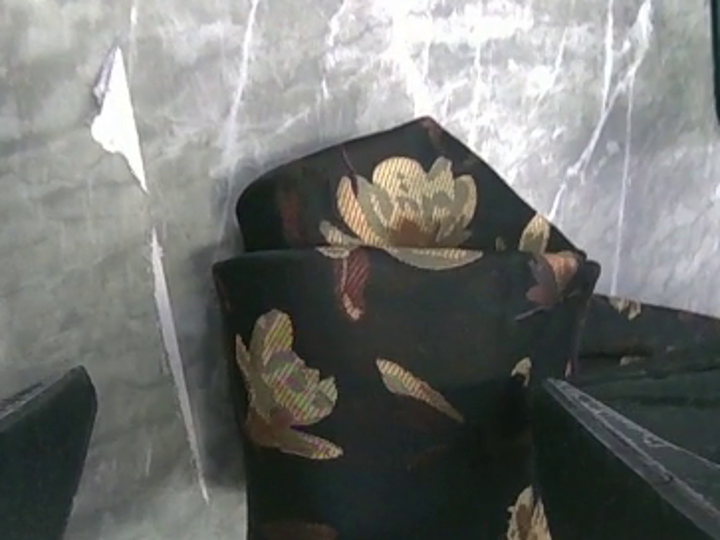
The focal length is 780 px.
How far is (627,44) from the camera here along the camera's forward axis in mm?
305

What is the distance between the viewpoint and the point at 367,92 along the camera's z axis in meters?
0.207

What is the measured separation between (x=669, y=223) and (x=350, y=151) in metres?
0.225

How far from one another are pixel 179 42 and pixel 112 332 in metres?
0.063

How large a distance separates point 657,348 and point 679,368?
97 millimetres

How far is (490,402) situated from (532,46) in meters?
0.146

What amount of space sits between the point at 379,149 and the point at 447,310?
0.116ft

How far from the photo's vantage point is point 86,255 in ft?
0.506

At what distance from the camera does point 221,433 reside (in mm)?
179

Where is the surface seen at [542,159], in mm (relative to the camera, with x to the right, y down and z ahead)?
(62, -37, 267)

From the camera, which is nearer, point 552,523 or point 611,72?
point 552,523

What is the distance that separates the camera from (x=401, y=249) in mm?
153

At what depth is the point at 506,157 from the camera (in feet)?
0.829

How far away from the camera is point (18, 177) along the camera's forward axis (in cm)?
14.4

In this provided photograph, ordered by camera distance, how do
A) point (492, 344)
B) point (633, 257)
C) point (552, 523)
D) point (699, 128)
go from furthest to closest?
point (699, 128)
point (633, 257)
point (492, 344)
point (552, 523)

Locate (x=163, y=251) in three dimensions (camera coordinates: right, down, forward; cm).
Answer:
(-4.2, -0.4, 16.6)

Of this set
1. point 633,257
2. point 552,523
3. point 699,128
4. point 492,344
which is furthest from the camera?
point 699,128

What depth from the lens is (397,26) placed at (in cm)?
21.4

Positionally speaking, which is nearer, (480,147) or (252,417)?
(252,417)

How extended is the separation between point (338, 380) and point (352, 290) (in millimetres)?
18

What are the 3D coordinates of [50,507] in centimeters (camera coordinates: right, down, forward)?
(-5.2, 4.0, 12.7)

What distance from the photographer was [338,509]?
0.152 metres

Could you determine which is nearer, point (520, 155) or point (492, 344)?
point (492, 344)
